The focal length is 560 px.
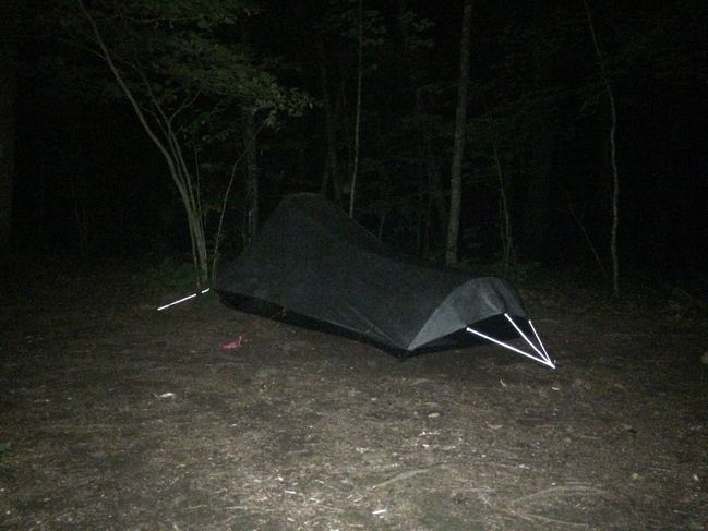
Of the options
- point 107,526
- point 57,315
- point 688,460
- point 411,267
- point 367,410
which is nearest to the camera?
point 107,526

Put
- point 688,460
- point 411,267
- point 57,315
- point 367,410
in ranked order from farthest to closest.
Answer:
point 57,315 > point 411,267 > point 367,410 > point 688,460

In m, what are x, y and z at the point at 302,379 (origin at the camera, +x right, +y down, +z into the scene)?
(-0.53, 1.19, 5.82)

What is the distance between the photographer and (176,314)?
848 centimetres

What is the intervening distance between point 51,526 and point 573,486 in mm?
3213

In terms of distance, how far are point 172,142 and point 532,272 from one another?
25.8ft

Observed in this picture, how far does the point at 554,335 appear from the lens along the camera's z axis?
25.6ft

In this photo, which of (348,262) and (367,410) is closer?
(367,410)

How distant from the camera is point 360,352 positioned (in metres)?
6.82

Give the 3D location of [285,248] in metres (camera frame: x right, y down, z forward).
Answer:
(-1.02, -0.26, 8.28)

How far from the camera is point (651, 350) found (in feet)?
23.2

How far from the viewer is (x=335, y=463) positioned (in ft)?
13.1

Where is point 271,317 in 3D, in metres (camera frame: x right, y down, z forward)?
(-1.19, 0.75, 8.01)

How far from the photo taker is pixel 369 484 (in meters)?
3.72

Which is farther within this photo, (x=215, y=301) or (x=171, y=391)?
(x=215, y=301)

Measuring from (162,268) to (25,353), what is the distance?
15.9 feet

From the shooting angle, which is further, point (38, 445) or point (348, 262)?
point (348, 262)

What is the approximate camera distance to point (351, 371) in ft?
20.2

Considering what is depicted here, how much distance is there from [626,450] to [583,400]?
3.49 ft

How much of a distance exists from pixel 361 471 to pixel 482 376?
2513 mm

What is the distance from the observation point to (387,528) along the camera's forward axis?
3.23m

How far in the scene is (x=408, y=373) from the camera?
239 inches

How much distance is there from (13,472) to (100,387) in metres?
1.68
